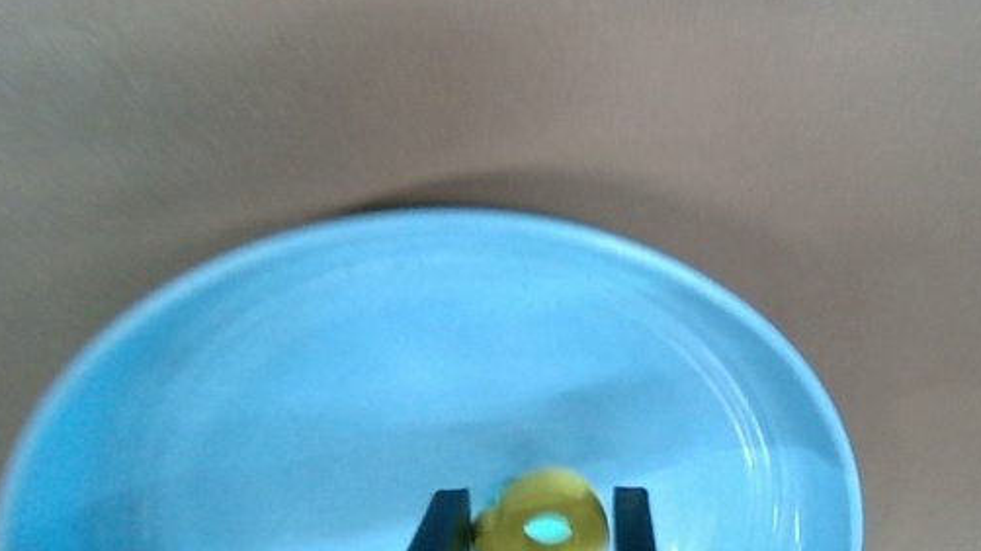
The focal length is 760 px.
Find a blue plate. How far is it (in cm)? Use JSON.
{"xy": [256, 432], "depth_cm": 17.6}
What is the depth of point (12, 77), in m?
0.147
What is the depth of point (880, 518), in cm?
21.7
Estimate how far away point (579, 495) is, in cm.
15.0
